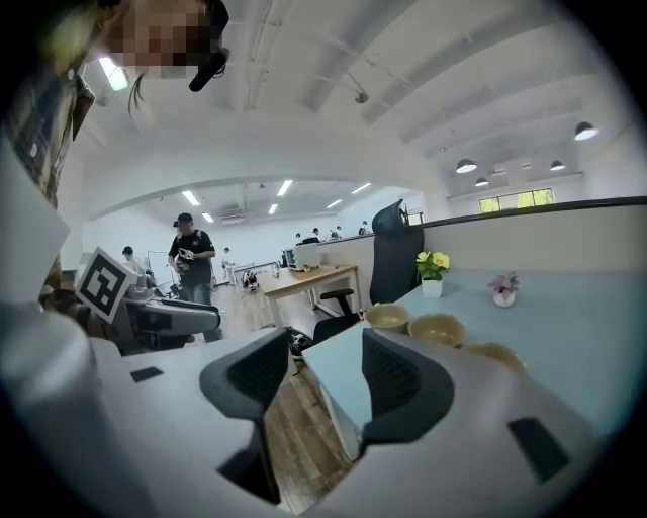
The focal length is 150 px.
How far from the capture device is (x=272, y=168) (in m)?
2.08

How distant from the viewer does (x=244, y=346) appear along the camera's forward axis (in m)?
0.06

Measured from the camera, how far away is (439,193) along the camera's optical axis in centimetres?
437.1

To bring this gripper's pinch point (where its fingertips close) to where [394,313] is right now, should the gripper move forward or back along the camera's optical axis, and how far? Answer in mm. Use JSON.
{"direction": "forward", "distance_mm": 263}

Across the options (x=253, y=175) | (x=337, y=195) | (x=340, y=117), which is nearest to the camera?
(x=253, y=175)

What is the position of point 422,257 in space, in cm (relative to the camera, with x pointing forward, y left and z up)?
(46.0, -32.6, -0.8)

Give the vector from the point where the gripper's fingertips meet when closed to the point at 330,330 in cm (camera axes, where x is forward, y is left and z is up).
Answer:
(82.4, -4.0, -43.7)

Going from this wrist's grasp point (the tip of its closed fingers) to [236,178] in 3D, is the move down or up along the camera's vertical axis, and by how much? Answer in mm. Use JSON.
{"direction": "up", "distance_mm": 1141}

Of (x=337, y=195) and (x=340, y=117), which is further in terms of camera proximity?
(x=337, y=195)

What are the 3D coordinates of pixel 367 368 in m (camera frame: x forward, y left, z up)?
(0.085, -0.028, -0.075)

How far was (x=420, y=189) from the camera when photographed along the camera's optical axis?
3.91 metres

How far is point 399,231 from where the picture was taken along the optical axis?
707 millimetres

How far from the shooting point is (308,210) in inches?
214.12

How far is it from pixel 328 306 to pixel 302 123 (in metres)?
3.12

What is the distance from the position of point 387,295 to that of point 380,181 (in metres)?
3.21

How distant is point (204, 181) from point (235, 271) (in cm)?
354.6

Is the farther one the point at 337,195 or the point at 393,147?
the point at 337,195

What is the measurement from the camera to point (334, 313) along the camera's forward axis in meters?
1.90

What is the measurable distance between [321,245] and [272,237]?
150.44 inches

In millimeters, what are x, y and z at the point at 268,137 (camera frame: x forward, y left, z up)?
(1988, 904, 1891)

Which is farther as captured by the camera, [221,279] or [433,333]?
[221,279]

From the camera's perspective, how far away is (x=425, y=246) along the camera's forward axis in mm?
768

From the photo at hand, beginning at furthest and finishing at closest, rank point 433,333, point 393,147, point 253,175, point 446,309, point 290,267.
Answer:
point 393,147, point 253,175, point 290,267, point 446,309, point 433,333

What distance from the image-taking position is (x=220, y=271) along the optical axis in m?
4.55

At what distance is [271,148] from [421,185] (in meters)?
4.22

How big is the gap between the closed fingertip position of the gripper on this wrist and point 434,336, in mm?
312

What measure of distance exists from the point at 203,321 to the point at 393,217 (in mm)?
782
